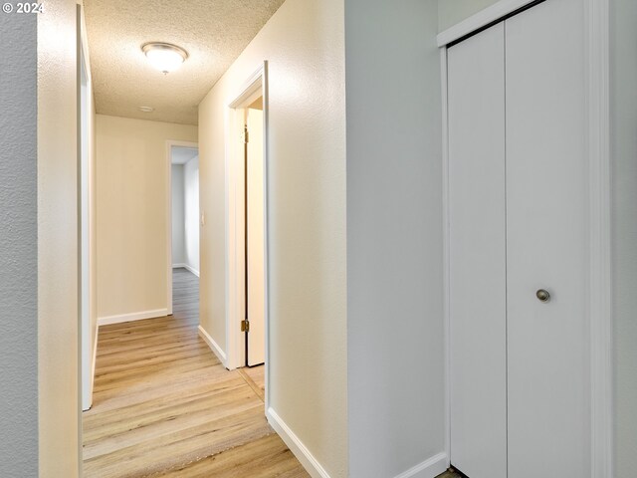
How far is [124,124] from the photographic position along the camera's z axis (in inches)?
169

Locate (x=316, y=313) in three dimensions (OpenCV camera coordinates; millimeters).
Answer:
(-12, 360, 1699)

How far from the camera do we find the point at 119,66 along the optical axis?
110 inches

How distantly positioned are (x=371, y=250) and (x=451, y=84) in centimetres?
92

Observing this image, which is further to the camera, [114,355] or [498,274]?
[114,355]

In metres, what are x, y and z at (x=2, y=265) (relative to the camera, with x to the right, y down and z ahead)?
(-0.60, 0.05, 0.66)

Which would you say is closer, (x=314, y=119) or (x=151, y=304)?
(x=314, y=119)

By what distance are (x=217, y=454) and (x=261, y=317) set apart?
49.0 inches

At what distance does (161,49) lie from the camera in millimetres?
2430

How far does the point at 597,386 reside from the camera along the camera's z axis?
1.19m

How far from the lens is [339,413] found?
1.52m

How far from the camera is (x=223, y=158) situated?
119 inches

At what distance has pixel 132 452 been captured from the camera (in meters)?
1.92

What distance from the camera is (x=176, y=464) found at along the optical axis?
1818 mm

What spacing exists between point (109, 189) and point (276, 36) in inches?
128

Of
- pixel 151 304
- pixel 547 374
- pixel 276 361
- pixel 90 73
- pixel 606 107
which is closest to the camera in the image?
pixel 606 107

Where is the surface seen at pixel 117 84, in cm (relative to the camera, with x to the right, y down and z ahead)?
(-182, -141, 318)

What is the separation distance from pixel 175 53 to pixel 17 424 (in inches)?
98.4

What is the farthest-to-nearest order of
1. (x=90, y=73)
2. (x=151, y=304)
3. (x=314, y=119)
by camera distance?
(x=151, y=304)
(x=90, y=73)
(x=314, y=119)

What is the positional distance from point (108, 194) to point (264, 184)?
3051 millimetres

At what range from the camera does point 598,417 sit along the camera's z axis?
1.19 metres

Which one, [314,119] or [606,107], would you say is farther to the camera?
[314,119]

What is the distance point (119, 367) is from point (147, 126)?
2947 mm
